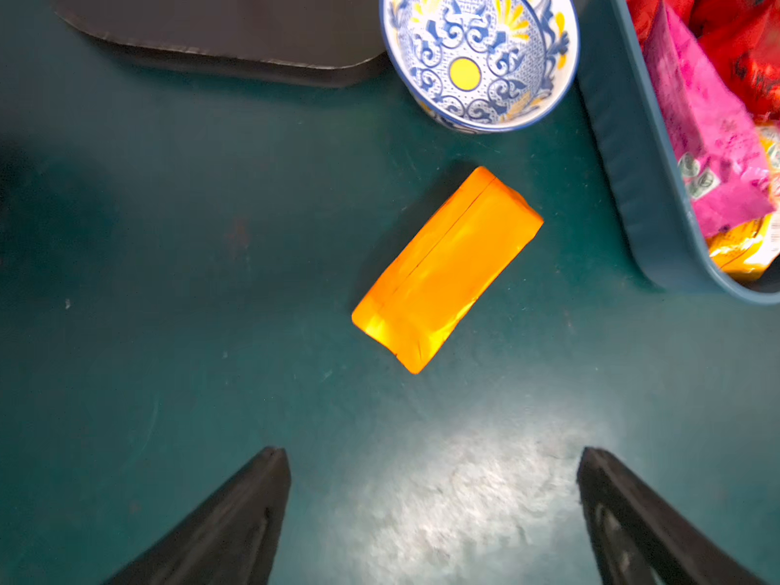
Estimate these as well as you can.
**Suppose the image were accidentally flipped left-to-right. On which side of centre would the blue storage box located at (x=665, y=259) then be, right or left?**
left

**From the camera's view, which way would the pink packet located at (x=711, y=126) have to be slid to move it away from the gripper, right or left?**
right

